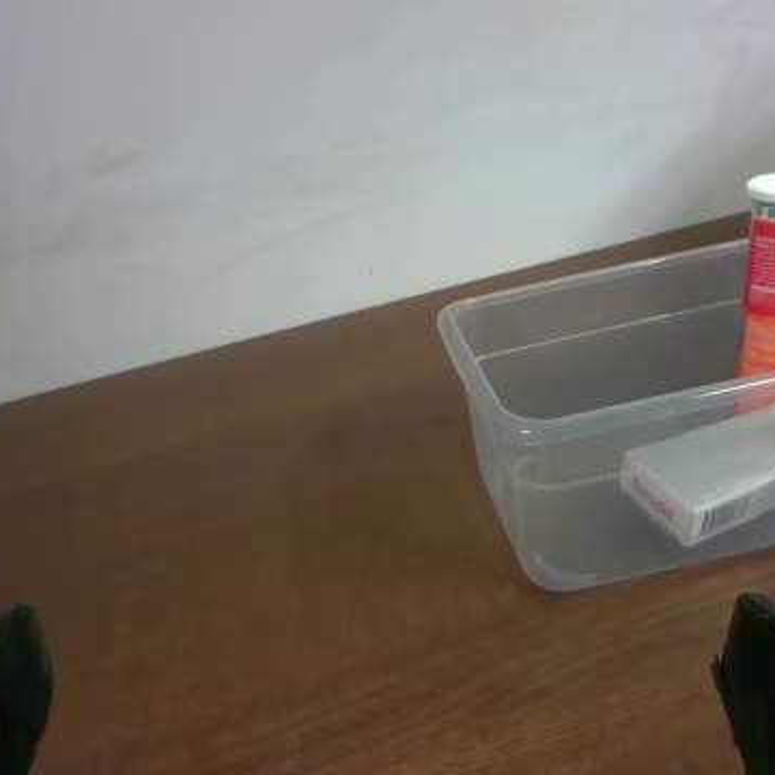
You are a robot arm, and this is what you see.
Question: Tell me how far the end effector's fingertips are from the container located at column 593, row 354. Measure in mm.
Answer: ~328 mm

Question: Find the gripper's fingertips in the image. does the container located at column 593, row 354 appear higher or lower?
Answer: higher

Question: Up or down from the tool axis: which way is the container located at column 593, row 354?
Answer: down

